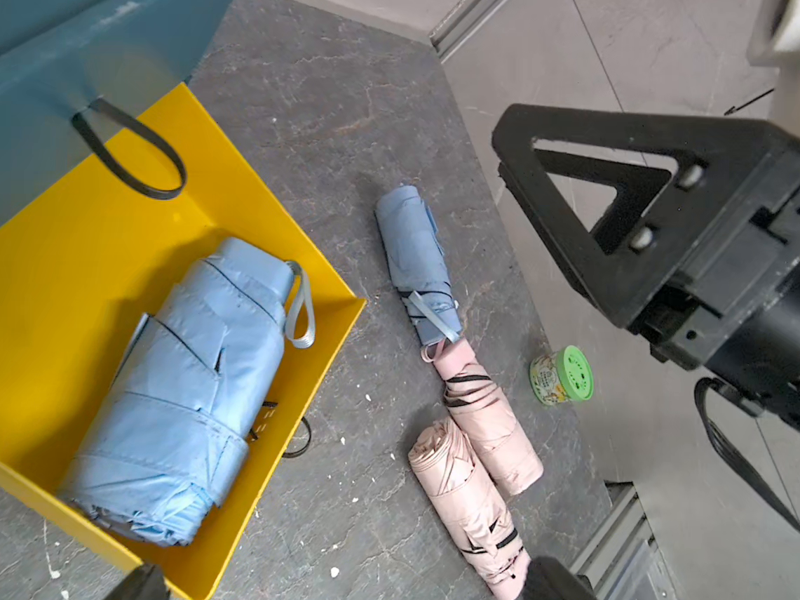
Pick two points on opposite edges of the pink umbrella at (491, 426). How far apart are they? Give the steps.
Real span ~ 17.0 cm
Edge pixels: (438, 344), (529, 484)
Span in pixels = sqrt((529 - 438)**2 + (484 - 344)**2) = 167 px
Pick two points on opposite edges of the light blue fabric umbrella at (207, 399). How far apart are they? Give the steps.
Real span ~ 7.1 cm
Edge pixels: (126, 354), (252, 425)
Span in pixels = sqrt((252 - 126)**2 + (425 - 354)**2) = 145 px
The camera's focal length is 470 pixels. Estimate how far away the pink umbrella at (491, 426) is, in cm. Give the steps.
Depth = focal length * real span / span in pixels = 470 * 17.0 / 167 = 47.8 cm
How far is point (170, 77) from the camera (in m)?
0.218
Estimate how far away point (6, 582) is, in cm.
25.6
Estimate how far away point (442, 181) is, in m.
0.650
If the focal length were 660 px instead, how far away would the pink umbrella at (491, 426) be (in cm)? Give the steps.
Depth = focal length * real span / span in pixels = 660 * 17.0 / 167 = 67.2 cm
